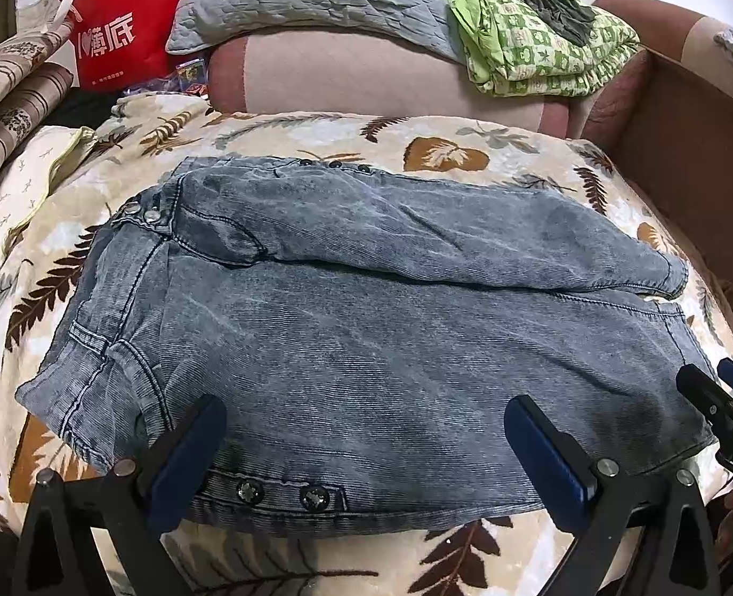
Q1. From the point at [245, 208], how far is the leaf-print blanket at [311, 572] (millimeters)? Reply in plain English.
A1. Best guess: 238 millimetres.

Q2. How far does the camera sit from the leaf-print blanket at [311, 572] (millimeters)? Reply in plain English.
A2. Around 121 millimetres.

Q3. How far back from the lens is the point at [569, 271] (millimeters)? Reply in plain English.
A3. Around 234 millimetres.

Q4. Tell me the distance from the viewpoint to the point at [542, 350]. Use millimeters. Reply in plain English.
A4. 214 millimetres, roughly.

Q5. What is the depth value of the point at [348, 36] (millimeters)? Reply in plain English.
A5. Roughly 476 millimetres.

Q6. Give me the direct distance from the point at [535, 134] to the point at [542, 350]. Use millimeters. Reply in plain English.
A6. Just about 565 millimetres.

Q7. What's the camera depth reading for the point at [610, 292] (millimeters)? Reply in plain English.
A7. It's roughly 253 millimetres from the lens.

